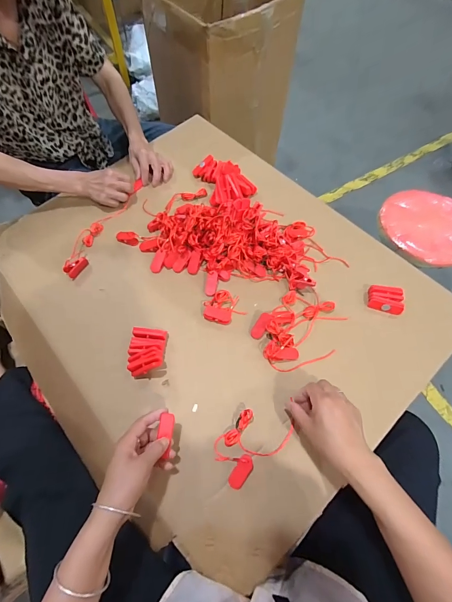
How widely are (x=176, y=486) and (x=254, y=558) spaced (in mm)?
144

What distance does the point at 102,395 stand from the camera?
49.9cm

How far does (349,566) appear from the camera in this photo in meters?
0.426

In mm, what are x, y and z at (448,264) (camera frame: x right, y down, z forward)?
(596, -97, 836)

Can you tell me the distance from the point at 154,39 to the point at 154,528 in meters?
1.221

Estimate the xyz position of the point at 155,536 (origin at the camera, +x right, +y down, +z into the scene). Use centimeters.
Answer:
(-10.6, 35.4, 44.5)

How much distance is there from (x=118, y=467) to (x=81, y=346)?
0.241m

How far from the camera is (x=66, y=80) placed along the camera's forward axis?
29.44 inches

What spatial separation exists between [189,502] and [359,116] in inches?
76.23

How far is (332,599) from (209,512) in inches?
7.07

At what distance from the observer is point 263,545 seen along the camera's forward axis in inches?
16.81

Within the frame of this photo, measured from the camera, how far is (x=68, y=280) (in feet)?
1.951

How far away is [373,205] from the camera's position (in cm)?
123.7

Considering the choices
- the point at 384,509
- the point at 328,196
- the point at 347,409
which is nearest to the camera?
the point at 384,509

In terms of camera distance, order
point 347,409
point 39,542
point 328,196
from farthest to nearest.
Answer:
point 328,196 → point 39,542 → point 347,409

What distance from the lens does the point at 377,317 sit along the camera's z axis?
0.574 meters

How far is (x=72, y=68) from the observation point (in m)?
0.735

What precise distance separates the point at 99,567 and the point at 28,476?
9.68 inches

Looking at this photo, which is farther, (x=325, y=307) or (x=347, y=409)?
(x=325, y=307)

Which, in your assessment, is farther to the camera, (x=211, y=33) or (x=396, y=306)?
(x=211, y=33)

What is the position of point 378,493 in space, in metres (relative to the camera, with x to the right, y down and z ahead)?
(0.176, 0.225, 0.355)

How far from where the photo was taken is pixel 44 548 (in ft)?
1.521

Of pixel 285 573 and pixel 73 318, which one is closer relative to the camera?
pixel 285 573
